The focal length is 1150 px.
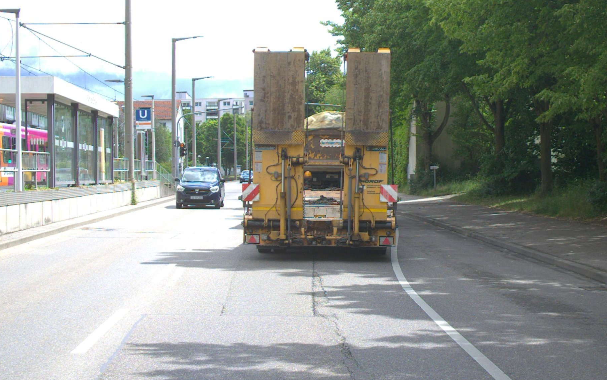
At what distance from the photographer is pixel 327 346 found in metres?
9.99

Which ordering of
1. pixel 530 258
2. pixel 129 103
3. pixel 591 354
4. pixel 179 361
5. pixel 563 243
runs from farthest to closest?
pixel 129 103, pixel 563 243, pixel 530 258, pixel 591 354, pixel 179 361

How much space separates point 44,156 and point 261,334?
17560 mm

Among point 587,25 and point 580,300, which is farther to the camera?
point 587,25

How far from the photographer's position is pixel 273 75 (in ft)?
59.9

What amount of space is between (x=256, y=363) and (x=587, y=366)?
8.61 feet

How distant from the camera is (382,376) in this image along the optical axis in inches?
335

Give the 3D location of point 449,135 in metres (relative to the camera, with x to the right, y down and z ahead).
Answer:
(7.85, -2.89, 61.53)

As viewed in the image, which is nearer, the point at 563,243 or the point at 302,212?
the point at 302,212

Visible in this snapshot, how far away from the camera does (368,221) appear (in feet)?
60.1

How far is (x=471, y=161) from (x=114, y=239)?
4005 cm

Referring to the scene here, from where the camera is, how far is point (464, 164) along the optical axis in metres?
61.5

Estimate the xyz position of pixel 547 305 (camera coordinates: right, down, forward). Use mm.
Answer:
(2809, 1318, 13191)

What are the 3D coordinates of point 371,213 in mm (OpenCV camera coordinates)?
(1104, 373, 18496)

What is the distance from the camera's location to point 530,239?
2351 cm

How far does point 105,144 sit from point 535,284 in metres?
22.5

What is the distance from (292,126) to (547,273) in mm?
4585

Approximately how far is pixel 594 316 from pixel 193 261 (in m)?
8.08

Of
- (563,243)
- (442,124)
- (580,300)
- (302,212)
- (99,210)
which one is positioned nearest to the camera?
(580,300)

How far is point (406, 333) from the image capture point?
35.2 feet

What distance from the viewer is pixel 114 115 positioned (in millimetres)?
39932

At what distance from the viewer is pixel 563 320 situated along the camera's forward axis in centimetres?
1196

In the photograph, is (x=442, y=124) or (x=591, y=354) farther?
(x=442, y=124)
